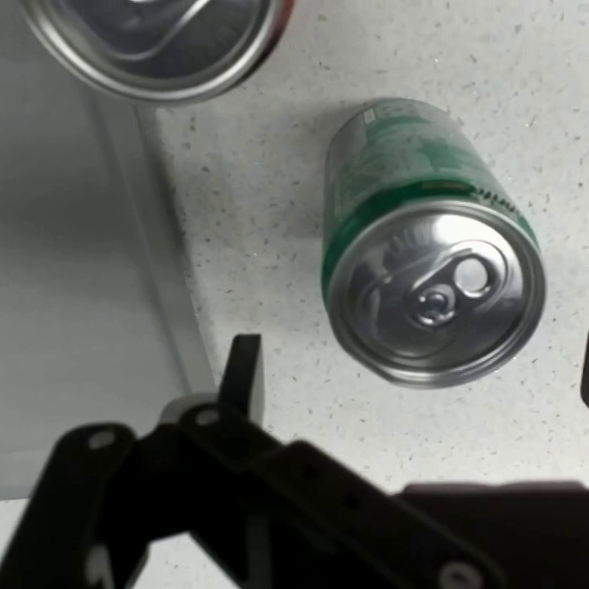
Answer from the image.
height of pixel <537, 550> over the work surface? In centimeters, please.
About 17.8 cm.
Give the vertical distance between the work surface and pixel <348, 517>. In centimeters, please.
About 17.7 cm.
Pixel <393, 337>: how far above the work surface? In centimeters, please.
About 10.5 cm.
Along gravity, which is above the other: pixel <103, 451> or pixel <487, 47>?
Pixel <103, 451>.
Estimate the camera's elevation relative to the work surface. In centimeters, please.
About 23.0 cm.
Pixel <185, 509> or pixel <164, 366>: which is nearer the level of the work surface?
Pixel <164, 366>.
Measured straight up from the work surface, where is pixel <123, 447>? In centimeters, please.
About 15.7 cm.
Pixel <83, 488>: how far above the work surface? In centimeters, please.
About 16.8 cm.
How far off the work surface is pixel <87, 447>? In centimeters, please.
About 15.7 cm.
